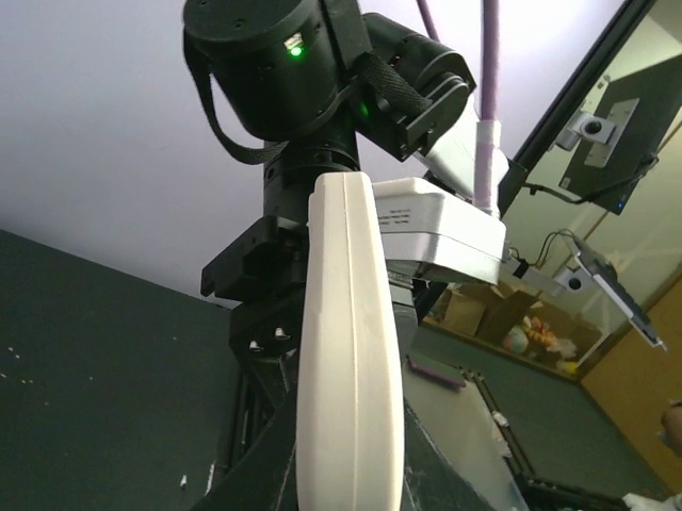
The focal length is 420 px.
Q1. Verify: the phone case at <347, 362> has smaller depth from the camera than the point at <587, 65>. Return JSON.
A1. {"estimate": true}

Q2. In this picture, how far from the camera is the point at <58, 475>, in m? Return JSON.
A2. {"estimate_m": 0.408}

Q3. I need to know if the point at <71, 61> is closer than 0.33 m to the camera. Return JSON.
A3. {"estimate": false}

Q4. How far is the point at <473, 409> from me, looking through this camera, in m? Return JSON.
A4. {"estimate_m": 0.890}

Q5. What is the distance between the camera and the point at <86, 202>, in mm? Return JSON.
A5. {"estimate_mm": 704}

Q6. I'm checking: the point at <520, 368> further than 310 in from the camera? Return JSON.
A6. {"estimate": false}

